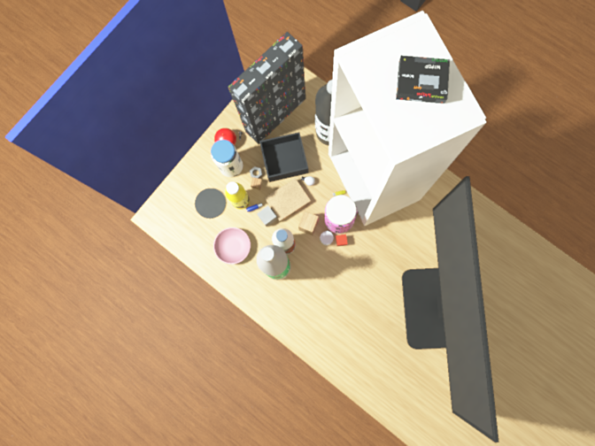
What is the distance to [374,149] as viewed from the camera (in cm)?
121.2

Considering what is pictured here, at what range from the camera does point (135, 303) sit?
7.381 feet

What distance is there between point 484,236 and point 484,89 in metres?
1.144

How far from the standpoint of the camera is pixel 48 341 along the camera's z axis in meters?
2.235

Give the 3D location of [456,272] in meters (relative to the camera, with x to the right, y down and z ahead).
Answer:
(0.363, 0.114, 1.183)

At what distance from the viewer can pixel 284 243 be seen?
1346mm

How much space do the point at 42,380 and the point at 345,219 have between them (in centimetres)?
161.6

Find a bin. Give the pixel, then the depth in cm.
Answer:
[284,157], 153.7 cm

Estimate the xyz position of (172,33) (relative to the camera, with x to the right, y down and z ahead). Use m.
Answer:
(-0.359, -0.545, 1.496)

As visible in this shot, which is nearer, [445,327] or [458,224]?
[458,224]

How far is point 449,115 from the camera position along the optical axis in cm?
91.1

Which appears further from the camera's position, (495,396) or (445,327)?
(495,396)

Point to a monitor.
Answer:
(454,311)

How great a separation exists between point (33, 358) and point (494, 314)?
6.154ft

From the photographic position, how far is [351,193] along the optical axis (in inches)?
58.95

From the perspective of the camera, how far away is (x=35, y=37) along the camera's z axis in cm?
250.1

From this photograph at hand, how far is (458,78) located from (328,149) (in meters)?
0.607

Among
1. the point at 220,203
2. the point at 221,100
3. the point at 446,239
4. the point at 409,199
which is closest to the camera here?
the point at 446,239

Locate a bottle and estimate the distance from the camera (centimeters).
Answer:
(274, 262), 124.7 centimeters

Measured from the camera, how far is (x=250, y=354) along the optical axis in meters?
2.191
